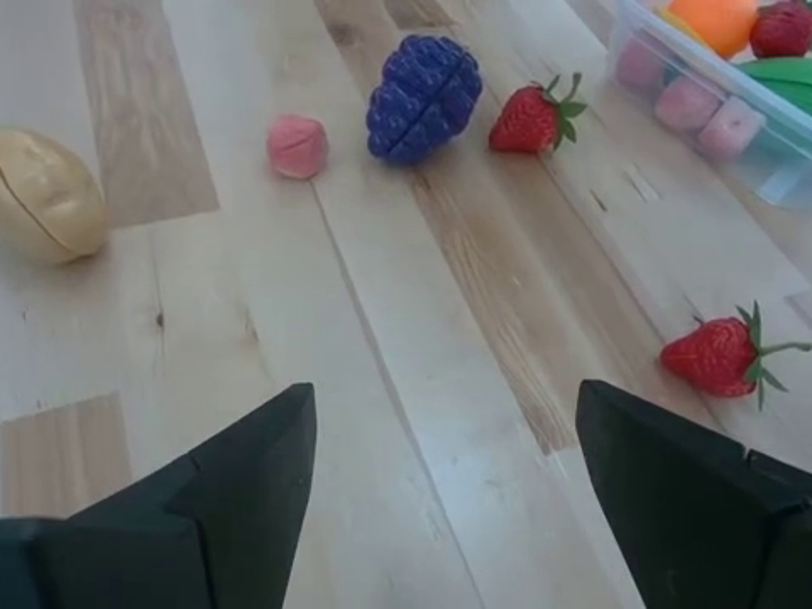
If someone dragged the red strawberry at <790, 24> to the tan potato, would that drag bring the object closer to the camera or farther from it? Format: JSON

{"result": "closer"}

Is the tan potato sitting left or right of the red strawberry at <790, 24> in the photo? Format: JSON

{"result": "left"}

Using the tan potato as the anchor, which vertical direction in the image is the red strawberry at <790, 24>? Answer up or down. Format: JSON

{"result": "up"}

